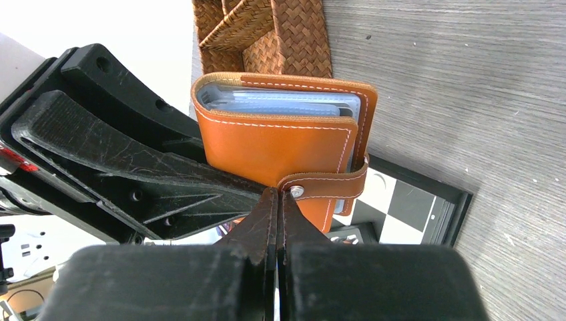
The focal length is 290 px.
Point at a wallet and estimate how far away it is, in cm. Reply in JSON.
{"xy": [286, 124], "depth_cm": 12.1}
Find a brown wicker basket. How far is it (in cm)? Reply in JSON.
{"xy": [262, 36], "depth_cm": 43.3}
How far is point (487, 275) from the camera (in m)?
0.242
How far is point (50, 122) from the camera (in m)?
0.109
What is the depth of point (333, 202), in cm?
15.9
